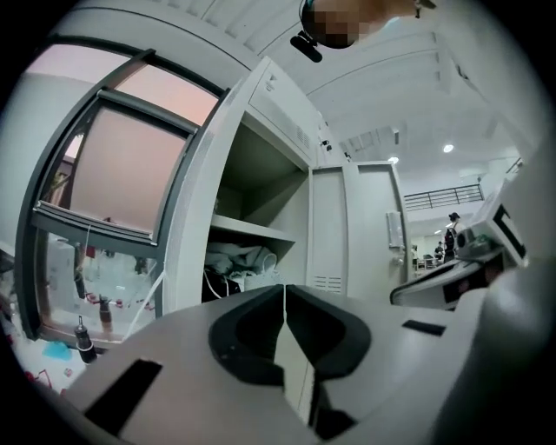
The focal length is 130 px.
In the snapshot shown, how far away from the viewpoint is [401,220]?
0.850 ft

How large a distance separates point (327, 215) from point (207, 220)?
0.288 m

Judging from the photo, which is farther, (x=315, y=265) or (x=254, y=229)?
(x=315, y=265)

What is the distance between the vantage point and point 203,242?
0.487ft

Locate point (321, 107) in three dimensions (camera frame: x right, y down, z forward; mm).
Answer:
(555, -1539, 1384)

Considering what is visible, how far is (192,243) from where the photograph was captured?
13.8cm

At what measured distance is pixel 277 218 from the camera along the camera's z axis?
457 millimetres

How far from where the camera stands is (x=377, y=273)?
0.258 meters

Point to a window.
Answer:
(113, 173)

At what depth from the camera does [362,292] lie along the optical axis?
25.9 cm

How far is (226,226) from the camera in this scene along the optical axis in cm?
22.5

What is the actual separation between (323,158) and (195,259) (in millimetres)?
532

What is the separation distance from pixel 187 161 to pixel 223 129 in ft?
2.393

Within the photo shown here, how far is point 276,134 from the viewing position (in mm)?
279

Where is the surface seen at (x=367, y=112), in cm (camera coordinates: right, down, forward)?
(112.8, -141.8, 121.1)

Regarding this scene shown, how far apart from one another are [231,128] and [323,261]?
0.349 meters

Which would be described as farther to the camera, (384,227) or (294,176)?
(294,176)

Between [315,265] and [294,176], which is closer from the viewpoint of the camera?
[315,265]
